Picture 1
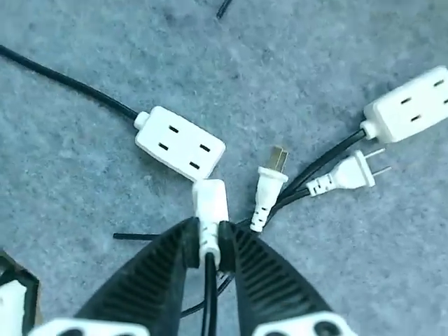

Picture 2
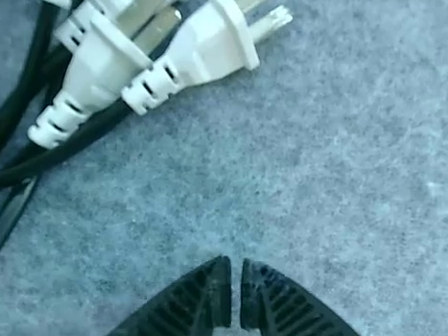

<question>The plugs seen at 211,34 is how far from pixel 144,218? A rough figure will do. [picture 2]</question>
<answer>6 centimetres</answer>
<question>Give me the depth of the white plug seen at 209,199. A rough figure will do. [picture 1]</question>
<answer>14 centimetres</answer>
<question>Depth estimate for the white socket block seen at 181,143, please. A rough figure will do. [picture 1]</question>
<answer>19 centimetres</answer>
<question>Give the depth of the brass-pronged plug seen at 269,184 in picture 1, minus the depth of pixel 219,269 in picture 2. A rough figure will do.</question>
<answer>7 centimetres</answer>
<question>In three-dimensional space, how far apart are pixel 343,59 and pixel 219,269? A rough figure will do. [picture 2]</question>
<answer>7 centimetres</answer>
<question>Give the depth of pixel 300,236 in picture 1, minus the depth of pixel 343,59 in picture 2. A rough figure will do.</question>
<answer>7 centimetres</answer>
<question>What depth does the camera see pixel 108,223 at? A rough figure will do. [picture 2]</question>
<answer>13 centimetres</answer>
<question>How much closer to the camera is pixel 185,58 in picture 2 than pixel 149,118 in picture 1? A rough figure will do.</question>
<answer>7 centimetres</answer>
